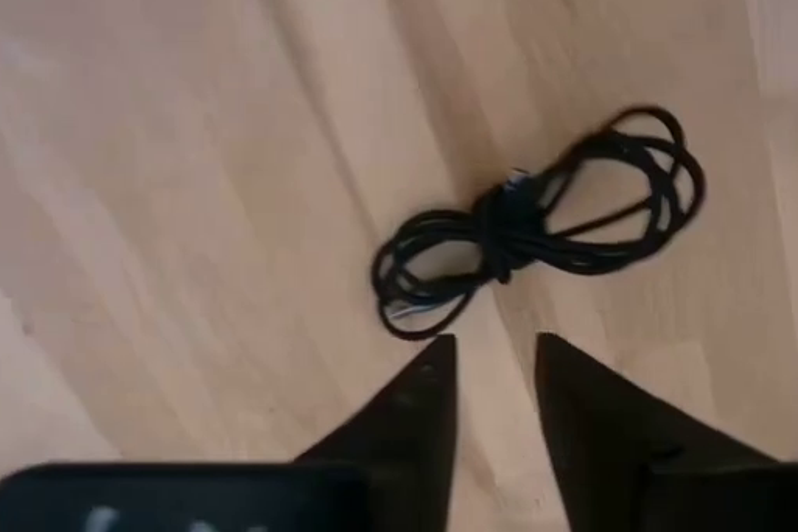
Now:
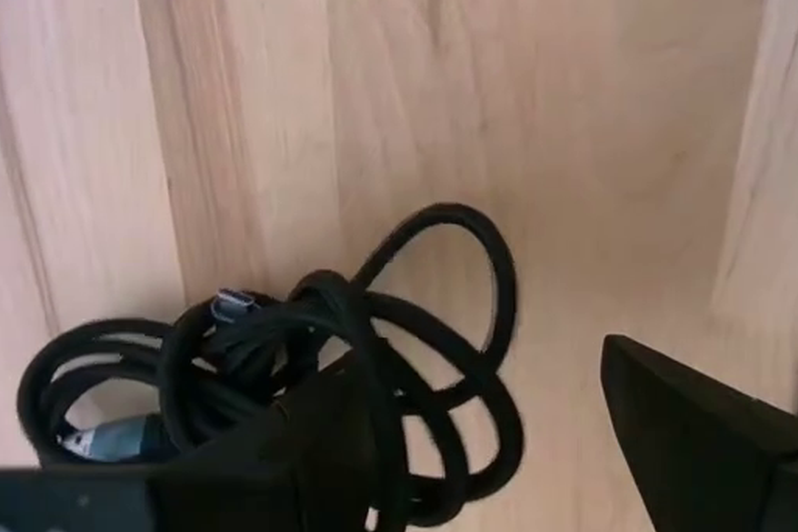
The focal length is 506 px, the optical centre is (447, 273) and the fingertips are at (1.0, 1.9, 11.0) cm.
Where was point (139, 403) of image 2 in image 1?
[460, 259]
